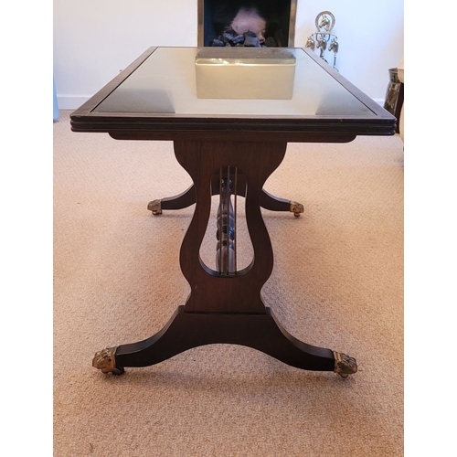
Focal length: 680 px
Q1. Would the lyre table support at 226,285 be more than 80 cm from the camera in this shot? (Y/N)
A1. Y

Q2. What is the depth value of the coffee table at 229,165 (centimetres)? A rough figure will do.
A2. 101 cm

Q3. Range to the point at 152,358 (centimetres)? A rough figure will do.
A3. 112 cm

Q4. Depth reading at the glass table top (centimetres)? A rough figure will do.
A4. 110 cm

Q5. Say how much deeper the point at 356,263 sits than the brass claw foot at 107,361. I need it in centimetres. A rough figure will do.
A5. 33 cm

Q6. depth of the curved table leg at 224,334
I need it in centimetres. A rough figure will do.
A6. 112 cm

Q7. Of the two, the point at 59,376 and the point at 339,288, which is closest to the camera?
A7. The point at 59,376

